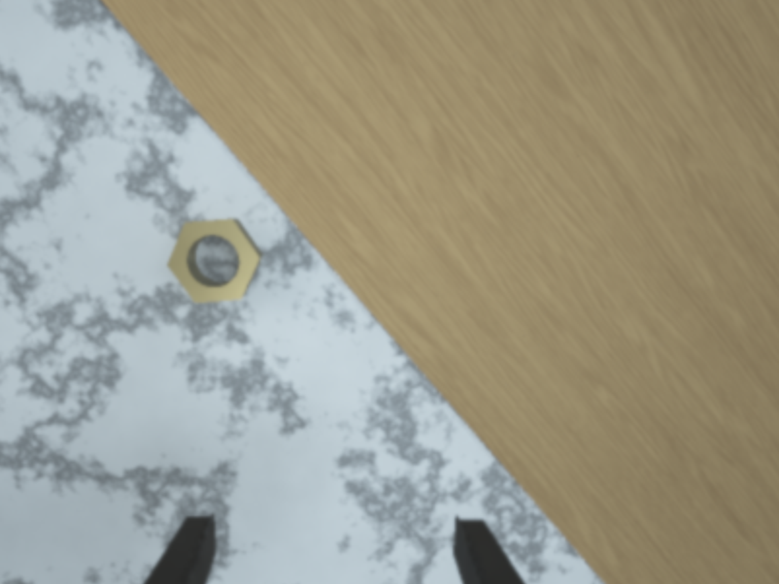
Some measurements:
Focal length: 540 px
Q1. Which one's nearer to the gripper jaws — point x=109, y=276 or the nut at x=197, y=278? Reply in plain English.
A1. For point x=109, y=276 versus the nut at x=197, y=278, the item nearer the tool tip is the nut at x=197, y=278.

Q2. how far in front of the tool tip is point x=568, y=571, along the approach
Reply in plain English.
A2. Point x=568, y=571 lies ahead of the gripper tips, along the gripper axis, by 14.2 centimetres.

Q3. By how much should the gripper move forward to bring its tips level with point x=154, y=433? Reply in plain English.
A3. Projected onto the approach axis, the distance from the fingertips to point x=154, y=433 comes to 13.7 centimetres.

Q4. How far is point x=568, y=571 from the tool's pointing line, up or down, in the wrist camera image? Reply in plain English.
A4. In the gripper's own frame, point x=568, y=571's up/down displacement from the approach line is 12.8 centimetres down.

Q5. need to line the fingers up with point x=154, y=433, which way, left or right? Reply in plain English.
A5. Relative to my fingers, point x=154, y=433 is on my left.

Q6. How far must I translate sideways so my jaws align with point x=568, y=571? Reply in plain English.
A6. Lining my fingers up with point x=568, y=571 takes a sideways move of 13.9 centimetres right.

